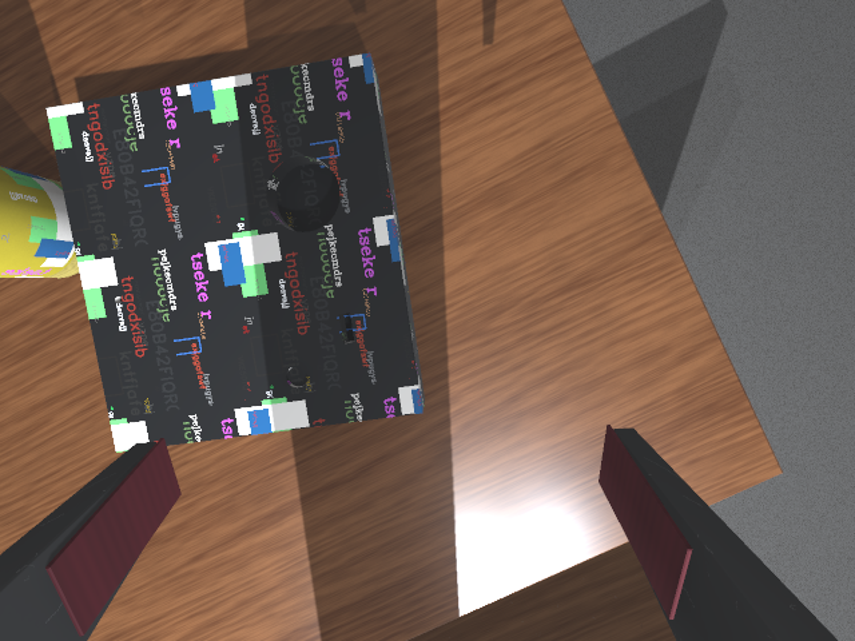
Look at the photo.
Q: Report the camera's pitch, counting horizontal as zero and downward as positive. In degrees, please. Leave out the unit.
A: 85
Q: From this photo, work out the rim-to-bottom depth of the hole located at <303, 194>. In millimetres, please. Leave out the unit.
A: 16
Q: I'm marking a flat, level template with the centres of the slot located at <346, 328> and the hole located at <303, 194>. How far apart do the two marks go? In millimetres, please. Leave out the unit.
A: 80
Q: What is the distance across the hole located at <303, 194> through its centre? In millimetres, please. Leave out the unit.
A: 43
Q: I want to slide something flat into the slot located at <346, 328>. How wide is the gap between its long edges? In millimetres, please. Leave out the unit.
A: 7
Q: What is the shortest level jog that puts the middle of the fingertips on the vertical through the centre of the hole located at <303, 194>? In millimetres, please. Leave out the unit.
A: 112
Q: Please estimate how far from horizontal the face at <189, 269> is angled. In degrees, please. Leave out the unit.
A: 0
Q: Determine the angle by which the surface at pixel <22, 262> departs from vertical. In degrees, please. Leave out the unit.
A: 0
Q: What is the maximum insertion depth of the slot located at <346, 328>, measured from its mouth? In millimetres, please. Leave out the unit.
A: 12
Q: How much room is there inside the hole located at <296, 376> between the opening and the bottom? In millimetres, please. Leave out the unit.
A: 3
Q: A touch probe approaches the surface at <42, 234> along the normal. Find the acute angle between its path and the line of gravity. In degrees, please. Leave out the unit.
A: 90
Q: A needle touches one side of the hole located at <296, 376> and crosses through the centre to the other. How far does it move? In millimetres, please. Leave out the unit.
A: 13
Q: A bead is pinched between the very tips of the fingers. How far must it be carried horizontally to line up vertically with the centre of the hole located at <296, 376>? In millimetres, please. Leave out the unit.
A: 76
